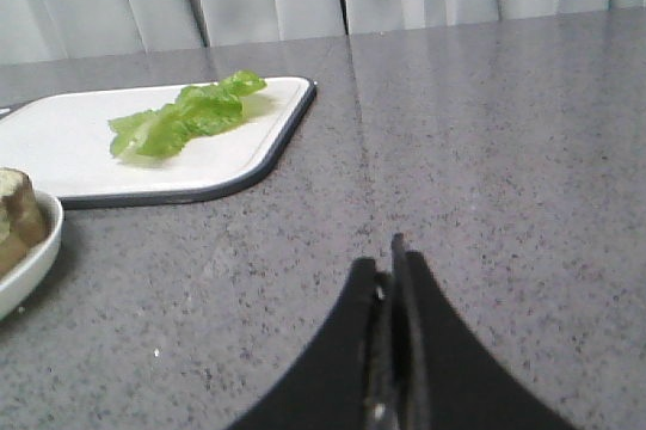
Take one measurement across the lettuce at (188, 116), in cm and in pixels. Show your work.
Physical size ≈ 13.5 cm
Edge pixels: (110, 151), (265, 83)
Apparent size = sqrt((265 - 110)^2 + (151 - 83)^2) = 169 px
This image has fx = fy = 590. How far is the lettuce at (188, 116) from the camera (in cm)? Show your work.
Depth = focal length * physical size / apparent size = 590 * 13.5 / 169 = 47.1 cm
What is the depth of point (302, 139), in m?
0.47
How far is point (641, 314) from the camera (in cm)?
25.3
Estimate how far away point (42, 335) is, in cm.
28.4
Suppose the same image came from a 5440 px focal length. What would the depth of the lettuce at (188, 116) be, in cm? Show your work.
Depth = focal length * physical size / apparent size = 5440 * 13.5 / 169 = 434.6 cm
